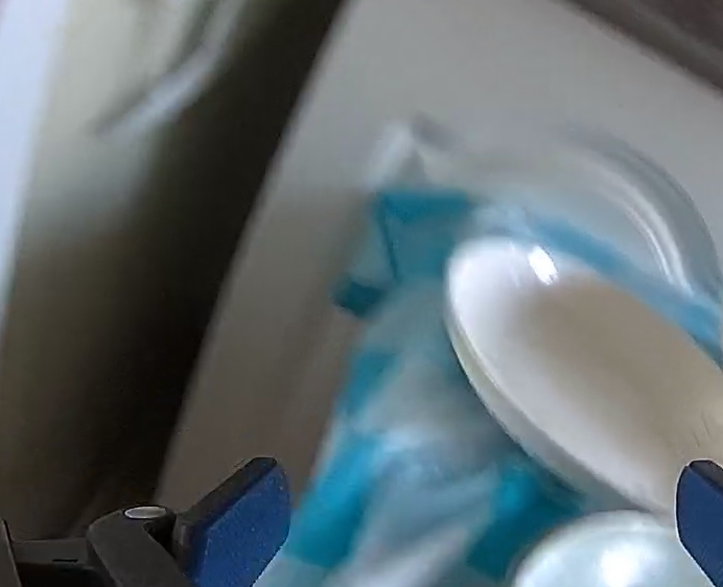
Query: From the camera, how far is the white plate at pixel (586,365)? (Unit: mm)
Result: 379 millimetres.
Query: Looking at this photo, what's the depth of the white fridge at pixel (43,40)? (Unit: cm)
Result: 26.1 centimetres.
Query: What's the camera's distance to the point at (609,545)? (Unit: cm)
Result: 23.5 centimetres.
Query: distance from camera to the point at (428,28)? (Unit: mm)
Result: 453 millimetres.
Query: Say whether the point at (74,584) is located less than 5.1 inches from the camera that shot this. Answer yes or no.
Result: Yes.
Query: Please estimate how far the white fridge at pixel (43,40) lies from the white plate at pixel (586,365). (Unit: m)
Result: 0.290 metres.
